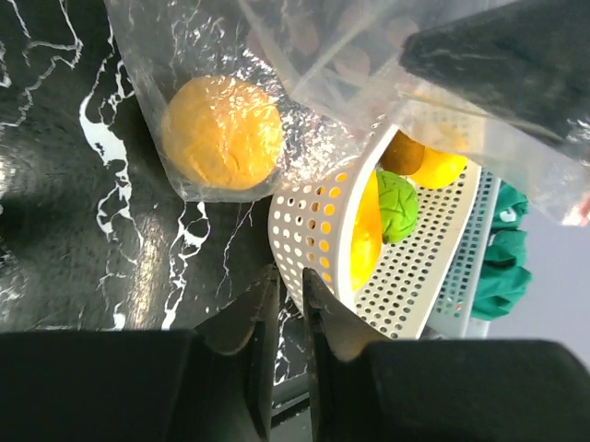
Taking the spot at pixel (243,205) as the reference, the spot at pixel (375,294) is farther away by 6.1 inches.
Taking the spot at pixel (65,39) as the reference, the spot at pixel (108,291) is farther away by 1.4 inches.
Taking the spot at pixel (436,87) as the reference, the spot at pixel (151,122) is farther away by 1.7 inches.
The spot at pixel (194,262) appears at a camera distance of 9.3 inches.
